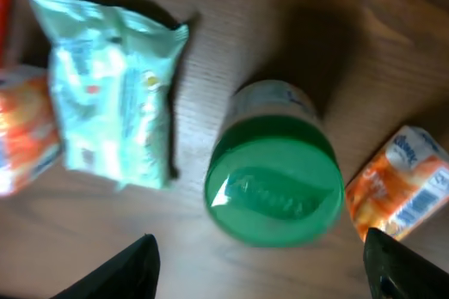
In this frame rotated by 180 degrees, is the pale green packet near column 115, row 51 to the right or left of the green-lidded jar near column 273, row 185?
Answer:
right
Suppose the orange packet near column 411, row 179 is moved to where the green-lidded jar near column 273, row 185 now sits. Which way does it go in the image, left or right?
Answer:
left
Nudging the orange packet near column 411, row 179 so it sits nearer the image's vertical centre line means moving it which way, right or left?
Answer:
left
With y growing downward, would a filter keeping objects whose y is smaller than the y of the green-lidded jar near column 273, row 185 keep the pale green packet near column 115, row 51?
Answer:
yes
Would nudging the camera leftward bring the pale green packet near column 115, row 51 closer to the middle of the view?
Answer:
yes
